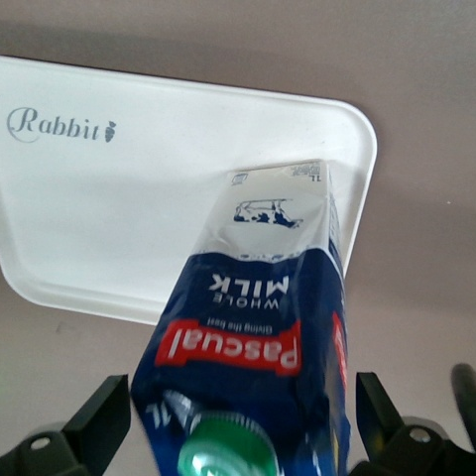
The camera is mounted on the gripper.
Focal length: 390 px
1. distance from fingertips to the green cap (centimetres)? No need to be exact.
Roughly 5 cm
